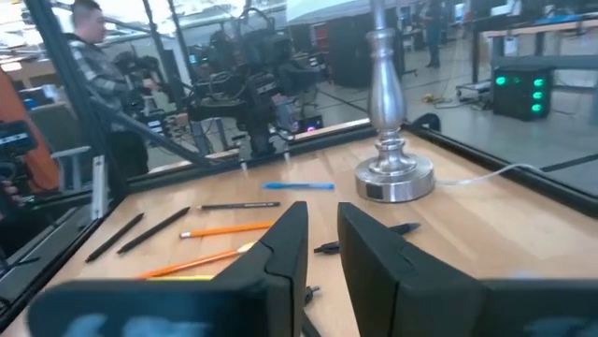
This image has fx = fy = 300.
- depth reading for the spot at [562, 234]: 0.32 m.
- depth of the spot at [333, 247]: 0.37 m.
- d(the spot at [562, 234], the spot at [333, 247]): 0.25 m.
